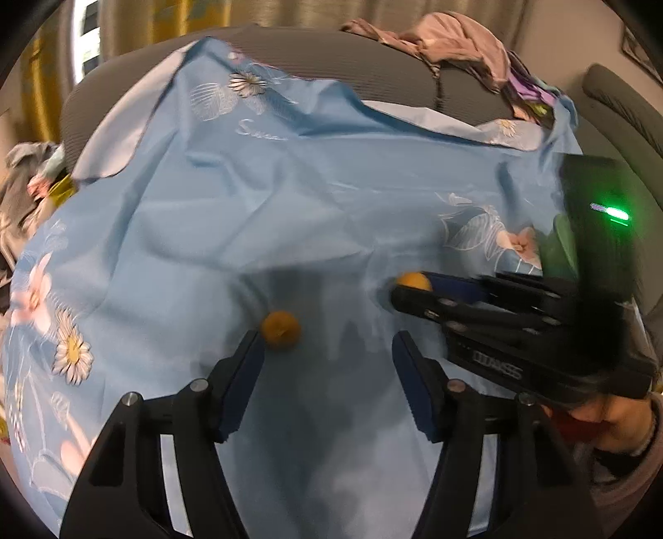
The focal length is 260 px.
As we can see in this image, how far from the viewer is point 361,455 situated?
132 mm

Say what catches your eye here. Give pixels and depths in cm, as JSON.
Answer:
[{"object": "light blue flowered cloth", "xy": [216, 216], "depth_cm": 22.8}, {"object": "grey sofa", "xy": [331, 57], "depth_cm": 32.1}]

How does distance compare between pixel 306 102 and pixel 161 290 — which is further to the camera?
pixel 306 102

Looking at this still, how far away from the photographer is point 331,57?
1.055 feet

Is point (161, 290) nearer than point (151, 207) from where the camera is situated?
Yes

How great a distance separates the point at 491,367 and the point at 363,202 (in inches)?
8.53

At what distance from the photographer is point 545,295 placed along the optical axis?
0.118 m

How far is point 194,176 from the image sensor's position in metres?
0.260

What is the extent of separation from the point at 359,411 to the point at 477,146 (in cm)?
58.3

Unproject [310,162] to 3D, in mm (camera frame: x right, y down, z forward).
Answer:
(-29, -142, 312)

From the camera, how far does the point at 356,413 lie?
0.492ft

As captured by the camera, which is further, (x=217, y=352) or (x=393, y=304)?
(x=393, y=304)

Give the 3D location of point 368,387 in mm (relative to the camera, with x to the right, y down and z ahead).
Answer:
(25, 81, 163)

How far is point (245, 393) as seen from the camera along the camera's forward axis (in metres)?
0.086

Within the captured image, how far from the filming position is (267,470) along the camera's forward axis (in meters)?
0.113

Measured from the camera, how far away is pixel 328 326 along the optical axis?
18.7cm

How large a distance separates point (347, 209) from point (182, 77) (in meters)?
0.320

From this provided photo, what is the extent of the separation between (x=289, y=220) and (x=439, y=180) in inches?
10.00
